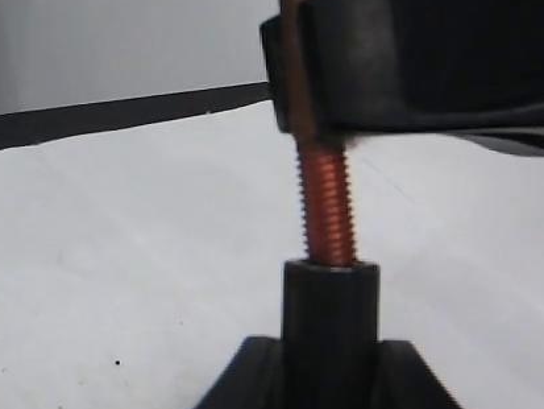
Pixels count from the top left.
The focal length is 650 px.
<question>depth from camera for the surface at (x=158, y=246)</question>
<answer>21.9 inches</answer>
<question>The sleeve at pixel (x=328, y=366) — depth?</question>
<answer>4.3 inches</answer>
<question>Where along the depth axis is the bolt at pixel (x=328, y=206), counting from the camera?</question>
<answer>4.5 inches</answer>
